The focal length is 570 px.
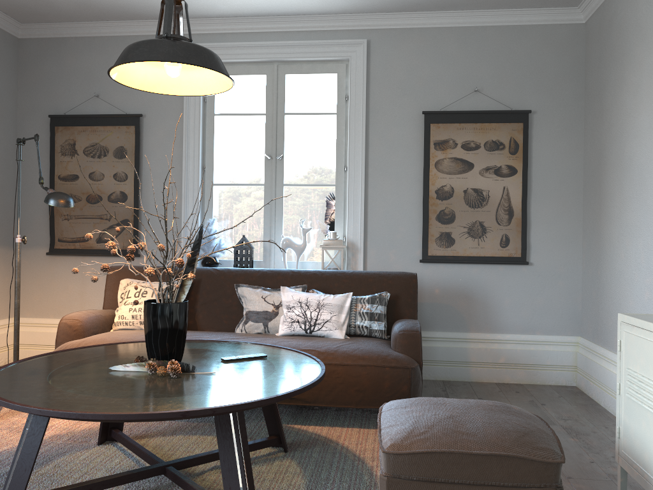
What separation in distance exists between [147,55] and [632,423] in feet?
7.27

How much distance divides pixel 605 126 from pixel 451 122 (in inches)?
40.9

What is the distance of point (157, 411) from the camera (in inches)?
66.9

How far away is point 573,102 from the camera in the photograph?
13.6ft

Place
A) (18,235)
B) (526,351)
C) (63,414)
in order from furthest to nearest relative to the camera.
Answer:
(526,351) → (18,235) → (63,414)

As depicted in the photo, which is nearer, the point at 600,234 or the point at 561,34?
the point at 600,234

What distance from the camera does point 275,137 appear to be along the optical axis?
444 cm

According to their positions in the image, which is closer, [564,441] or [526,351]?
[564,441]

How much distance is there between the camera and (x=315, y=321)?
134 inches

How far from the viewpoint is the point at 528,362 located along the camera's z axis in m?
4.14

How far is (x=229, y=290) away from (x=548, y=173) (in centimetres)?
246

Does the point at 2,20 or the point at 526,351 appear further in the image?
the point at 2,20

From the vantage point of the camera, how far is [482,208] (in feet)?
13.7

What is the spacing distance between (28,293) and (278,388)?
347cm

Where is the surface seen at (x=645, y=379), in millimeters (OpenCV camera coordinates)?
(1080, 467, 1913)

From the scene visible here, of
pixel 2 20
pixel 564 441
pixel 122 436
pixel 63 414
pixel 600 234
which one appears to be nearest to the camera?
pixel 63 414

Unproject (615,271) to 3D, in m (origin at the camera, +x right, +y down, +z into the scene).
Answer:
(1.80, 0.19, 3.53)

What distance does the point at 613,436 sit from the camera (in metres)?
3.03

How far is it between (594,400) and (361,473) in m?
2.06

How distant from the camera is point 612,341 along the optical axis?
3553mm

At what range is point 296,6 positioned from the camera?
13.6 ft

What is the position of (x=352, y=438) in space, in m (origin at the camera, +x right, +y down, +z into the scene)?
(0.13, 1.00, 2.88)

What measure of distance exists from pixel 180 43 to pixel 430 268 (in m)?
2.69
